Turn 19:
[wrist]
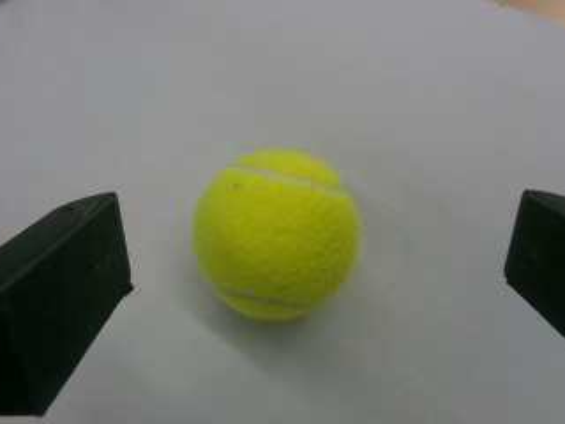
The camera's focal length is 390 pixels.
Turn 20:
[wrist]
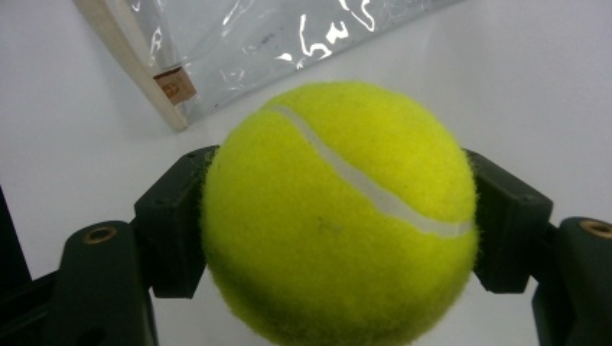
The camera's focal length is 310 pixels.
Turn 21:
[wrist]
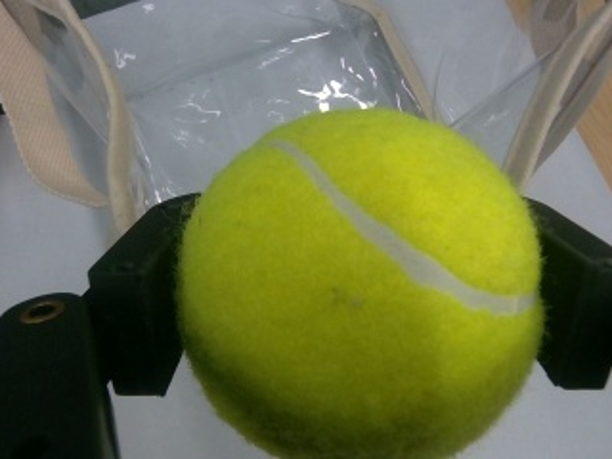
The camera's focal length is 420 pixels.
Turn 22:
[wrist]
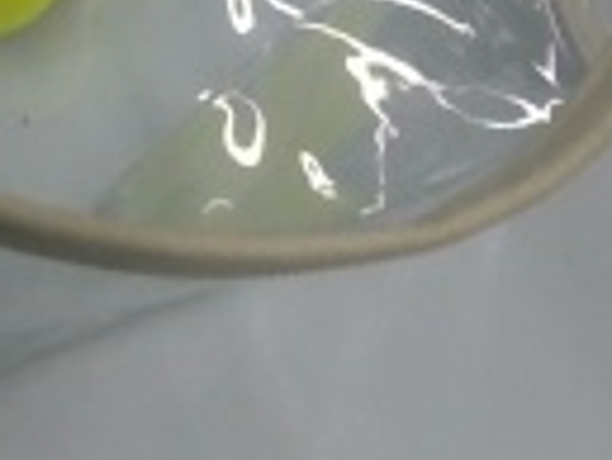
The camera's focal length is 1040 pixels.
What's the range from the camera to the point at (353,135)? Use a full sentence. The camera is separated from the point at (353,135) by 31 cm.
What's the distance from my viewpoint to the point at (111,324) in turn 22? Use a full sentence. The point at (111,324) in turn 22 sits 30 cm from the camera.
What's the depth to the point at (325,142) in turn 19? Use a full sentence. The distance between the camera and the point at (325,142) in turn 19 comes out to 23 cm.
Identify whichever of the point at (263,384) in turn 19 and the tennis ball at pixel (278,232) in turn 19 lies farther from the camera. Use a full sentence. Between the tennis ball at pixel (278,232) in turn 19 and the point at (263,384) in turn 19, the one that lies farther from the camera is the point at (263,384) in turn 19.
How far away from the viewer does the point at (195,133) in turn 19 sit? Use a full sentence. The camera is separated from the point at (195,133) in turn 19 by 23 cm.
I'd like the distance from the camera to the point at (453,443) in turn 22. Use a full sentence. The point at (453,443) in turn 22 sits 30 cm from the camera.
